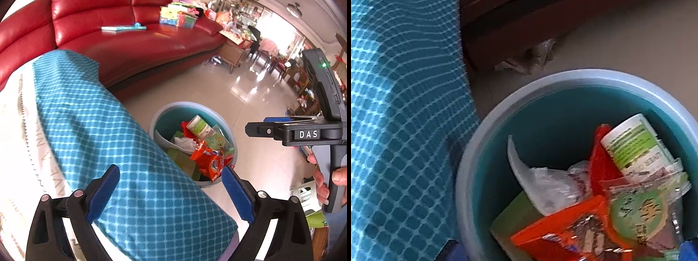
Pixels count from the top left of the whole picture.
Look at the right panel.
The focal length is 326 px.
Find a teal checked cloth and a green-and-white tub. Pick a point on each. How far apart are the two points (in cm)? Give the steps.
Teal checked cloth: at (377, 135), depth ≈ 23.2 cm
Green-and-white tub: at (631, 141), depth ≈ 29.7 cm
Gap across the image ≈ 21.4 cm
Depth gap = 29.7 − 23.2 = 6.5 cm
Total distance = √(gap across the image² + depth gap²) = √(21.4² + 6.5²) = 22.4 cm
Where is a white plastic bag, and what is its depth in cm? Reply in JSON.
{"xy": [546, 183], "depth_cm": 28.6}
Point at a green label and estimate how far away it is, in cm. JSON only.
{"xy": [642, 210], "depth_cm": 26.3}
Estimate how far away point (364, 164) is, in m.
0.22
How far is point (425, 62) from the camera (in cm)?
32.1
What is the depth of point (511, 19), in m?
0.61
